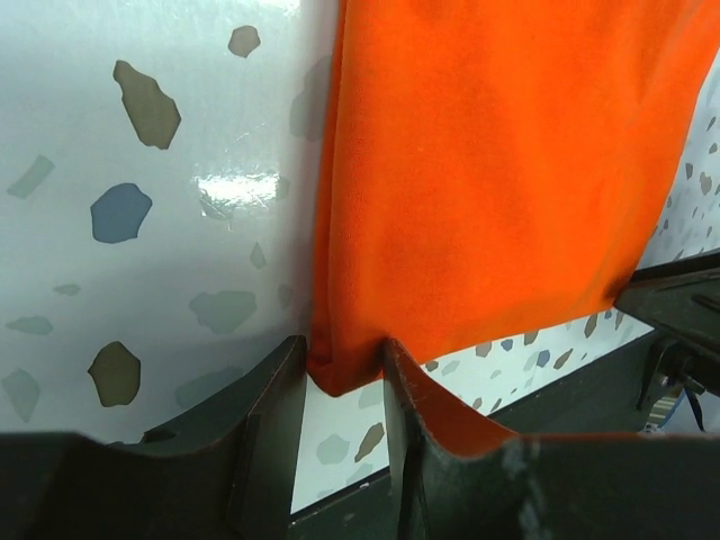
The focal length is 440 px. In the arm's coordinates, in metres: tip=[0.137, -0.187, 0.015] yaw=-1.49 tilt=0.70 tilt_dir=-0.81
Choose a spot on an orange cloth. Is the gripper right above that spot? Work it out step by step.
Orange cloth: pixel (506, 135)
Spot straight below the gripper: (343, 346)
Offset right in the picture ≈ 0.062 m
Offset up in the picture ≈ 0.065 m
Picture right, in the arm's axes = (cos(yaw), sin(yaw)) = (cos(-1.49), sin(-1.49)) = (0.081, -0.997)
Picture up, in the arm's axes = (-sin(yaw), cos(yaw)) = (0.997, 0.081)
Move = offset right × picture right + offset up × picture up = 0.062 × (0.081, -0.997) + 0.065 × (0.997, 0.081) = (0.070, -0.057) m
Goal = tip + move = (0.137, -0.187) + (0.070, -0.057) = (0.207, -0.244) m
Distance to move = √(0.070² + (-0.057)²) = 0.090 m
Lined up (within 0.02 m)? 0.090 ≥ 0.02, so no
